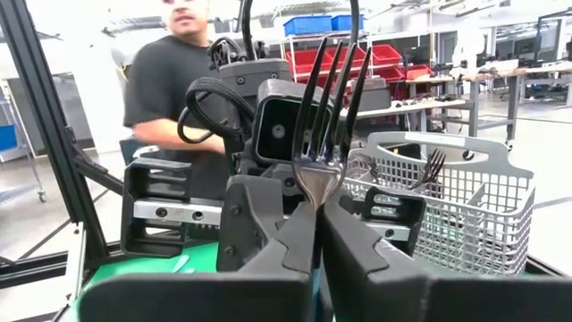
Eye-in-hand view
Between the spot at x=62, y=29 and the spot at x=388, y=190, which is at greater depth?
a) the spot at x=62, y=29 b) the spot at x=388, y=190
a) the spot at x=62, y=29
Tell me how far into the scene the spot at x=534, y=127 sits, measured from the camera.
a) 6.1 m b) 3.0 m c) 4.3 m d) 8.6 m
c) 4.3 m
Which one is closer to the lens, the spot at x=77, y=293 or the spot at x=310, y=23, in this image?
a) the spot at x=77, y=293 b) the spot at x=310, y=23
a) the spot at x=77, y=293
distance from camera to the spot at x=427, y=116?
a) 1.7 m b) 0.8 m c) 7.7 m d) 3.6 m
d) 3.6 m
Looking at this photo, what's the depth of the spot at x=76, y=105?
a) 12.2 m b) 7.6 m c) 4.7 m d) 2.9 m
c) 4.7 m
